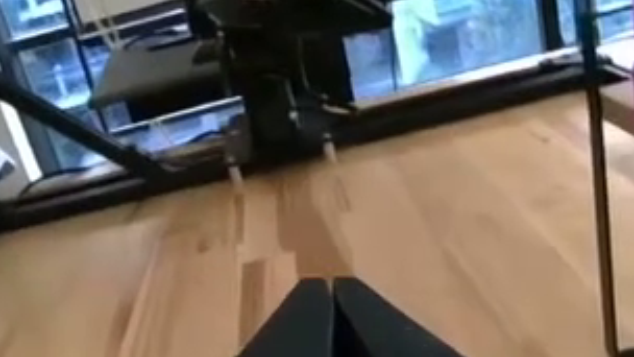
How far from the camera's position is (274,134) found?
29.54 inches

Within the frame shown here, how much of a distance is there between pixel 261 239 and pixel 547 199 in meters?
0.238

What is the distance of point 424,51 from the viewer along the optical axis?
11.877 feet

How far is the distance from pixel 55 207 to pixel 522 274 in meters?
0.545

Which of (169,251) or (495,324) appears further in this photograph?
(169,251)

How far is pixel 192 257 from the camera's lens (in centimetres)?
59.2

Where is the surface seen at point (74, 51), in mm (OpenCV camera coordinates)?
(-1313, -686, 3566)

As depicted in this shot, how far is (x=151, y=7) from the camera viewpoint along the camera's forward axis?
3435 millimetres

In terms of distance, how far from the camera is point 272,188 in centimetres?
71.0

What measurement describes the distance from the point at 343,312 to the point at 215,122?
3.091 feet

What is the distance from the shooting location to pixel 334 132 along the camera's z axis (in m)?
0.781

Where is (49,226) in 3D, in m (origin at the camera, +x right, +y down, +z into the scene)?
(-0.310, 0.055, 0.760)

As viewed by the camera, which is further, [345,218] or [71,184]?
[71,184]

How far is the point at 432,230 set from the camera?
53.8 cm

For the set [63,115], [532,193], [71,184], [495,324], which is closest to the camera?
[495,324]

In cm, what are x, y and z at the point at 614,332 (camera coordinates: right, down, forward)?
(15.0, 7.8, 35.2)

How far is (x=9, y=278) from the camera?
64.1cm

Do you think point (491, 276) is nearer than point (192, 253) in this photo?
Yes

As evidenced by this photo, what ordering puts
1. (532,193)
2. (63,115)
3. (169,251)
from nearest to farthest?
1. (532,193)
2. (169,251)
3. (63,115)

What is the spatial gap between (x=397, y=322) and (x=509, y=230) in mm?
445

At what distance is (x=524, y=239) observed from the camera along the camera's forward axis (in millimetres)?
496

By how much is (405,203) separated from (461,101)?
0.791 feet

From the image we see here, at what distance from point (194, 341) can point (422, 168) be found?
0.990 ft
